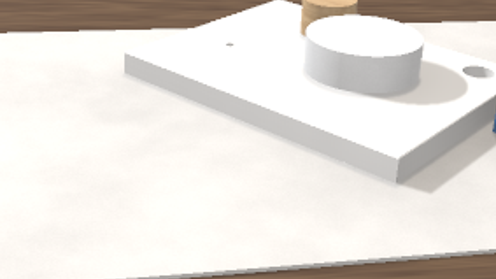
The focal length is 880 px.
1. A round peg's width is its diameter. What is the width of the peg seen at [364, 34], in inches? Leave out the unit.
2.2
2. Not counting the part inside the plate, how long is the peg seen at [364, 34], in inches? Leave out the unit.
0.7
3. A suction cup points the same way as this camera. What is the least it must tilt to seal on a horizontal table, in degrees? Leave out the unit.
63
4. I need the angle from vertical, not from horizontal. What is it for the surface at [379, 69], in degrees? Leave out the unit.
0
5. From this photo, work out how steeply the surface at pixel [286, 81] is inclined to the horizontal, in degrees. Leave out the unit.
0
